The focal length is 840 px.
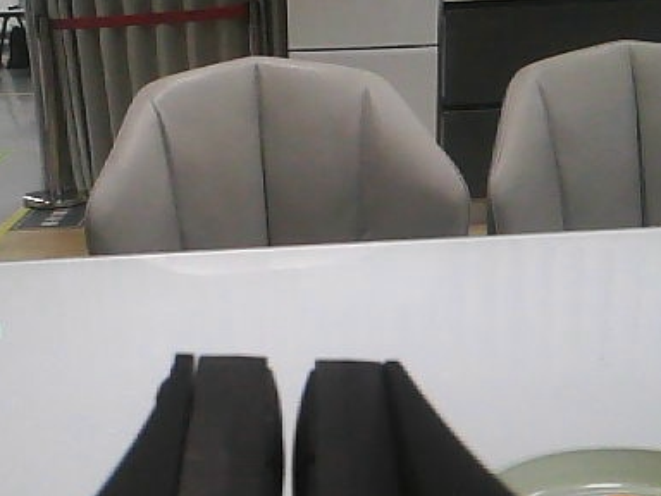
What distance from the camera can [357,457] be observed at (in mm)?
97

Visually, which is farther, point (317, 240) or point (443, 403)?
point (317, 240)

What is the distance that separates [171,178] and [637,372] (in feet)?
2.216

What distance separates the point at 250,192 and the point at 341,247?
0.314m

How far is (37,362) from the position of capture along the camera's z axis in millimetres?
637

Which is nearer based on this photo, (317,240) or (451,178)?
(451,178)

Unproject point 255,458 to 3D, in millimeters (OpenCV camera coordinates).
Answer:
(-8, 23, 93)

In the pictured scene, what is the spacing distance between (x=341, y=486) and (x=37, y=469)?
0.454 metres

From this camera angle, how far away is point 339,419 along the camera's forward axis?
10.3cm

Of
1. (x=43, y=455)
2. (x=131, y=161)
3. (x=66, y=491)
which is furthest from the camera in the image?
(x=131, y=161)

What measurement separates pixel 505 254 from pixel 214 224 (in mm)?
437

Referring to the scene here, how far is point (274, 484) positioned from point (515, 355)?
558mm

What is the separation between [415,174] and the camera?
3.589ft

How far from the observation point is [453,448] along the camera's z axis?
0.093 m

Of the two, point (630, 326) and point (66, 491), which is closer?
point (66, 491)

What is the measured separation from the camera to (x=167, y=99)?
1114 millimetres

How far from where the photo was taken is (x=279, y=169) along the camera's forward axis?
1.159m

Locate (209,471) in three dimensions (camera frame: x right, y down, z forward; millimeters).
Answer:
(-13, 24, 90)

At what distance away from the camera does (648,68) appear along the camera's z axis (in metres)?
1.214

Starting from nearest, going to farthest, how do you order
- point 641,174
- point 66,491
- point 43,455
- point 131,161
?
point 66,491, point 43,455, point 131,161, point 641,174

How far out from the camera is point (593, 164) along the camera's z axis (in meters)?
1.190

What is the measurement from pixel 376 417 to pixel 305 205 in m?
1.056

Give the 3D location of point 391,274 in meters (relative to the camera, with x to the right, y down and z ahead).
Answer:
(0.057, 0.025, 0.796)
